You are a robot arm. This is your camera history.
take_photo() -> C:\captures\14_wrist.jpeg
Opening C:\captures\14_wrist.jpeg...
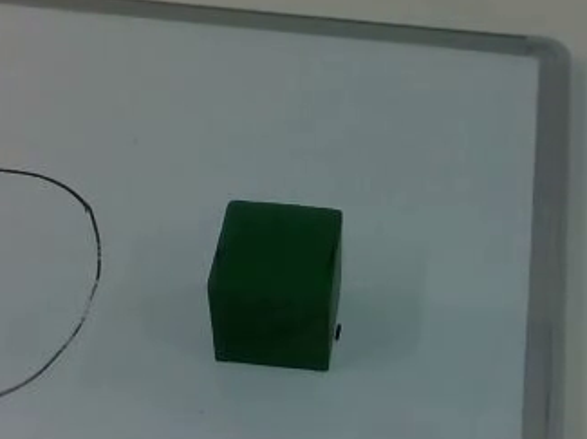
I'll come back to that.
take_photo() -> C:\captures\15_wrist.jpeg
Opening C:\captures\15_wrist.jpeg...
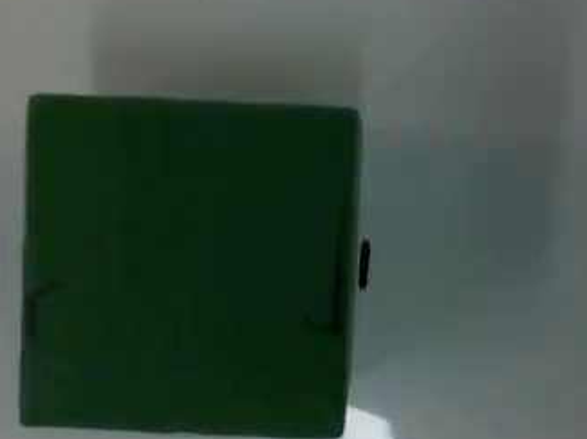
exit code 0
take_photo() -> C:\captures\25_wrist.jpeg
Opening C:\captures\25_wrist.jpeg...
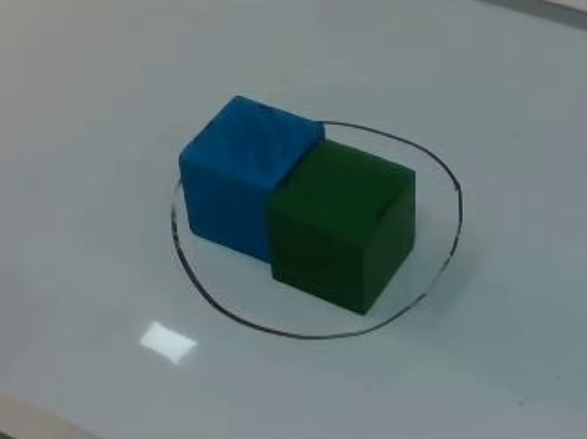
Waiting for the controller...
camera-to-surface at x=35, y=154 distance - 589 millimeters
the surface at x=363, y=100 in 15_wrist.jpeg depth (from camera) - 217 millimeters
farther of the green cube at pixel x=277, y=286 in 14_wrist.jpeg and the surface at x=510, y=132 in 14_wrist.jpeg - the surface at x=510, y=132 in 14_wrist.jpeg
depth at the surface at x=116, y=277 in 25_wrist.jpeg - 521 millimeters
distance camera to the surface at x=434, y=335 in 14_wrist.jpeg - 475 millimeters
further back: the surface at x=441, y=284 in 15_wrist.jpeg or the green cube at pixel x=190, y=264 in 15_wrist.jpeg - the surface at x=441, y=284 in 15_wrist.jpeg
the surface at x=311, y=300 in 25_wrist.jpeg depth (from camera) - 501 millimeters
